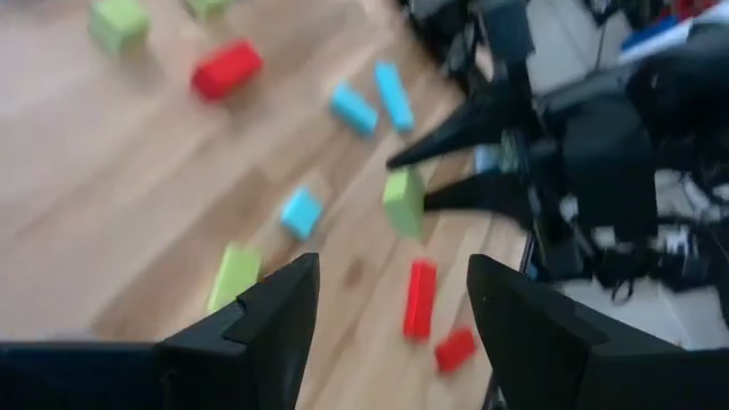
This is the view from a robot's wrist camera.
If a ripple spread out evenly in all directions from the camera, which object would it pass first, the yellow-green block at column 403, row 195 or the teal cube at column 302, row 210?
The yellow-green block

To have a horizontal scan of the image reach the teal cube at column 302, row 210 only after the green block at column 117, row 18, should it begin at the right or left edge?
Left

In image pixel coordinates, with x growing rightward, does the green block at column 117, row 18 have a larger x value than the teal cube at column 302, row 210?
No

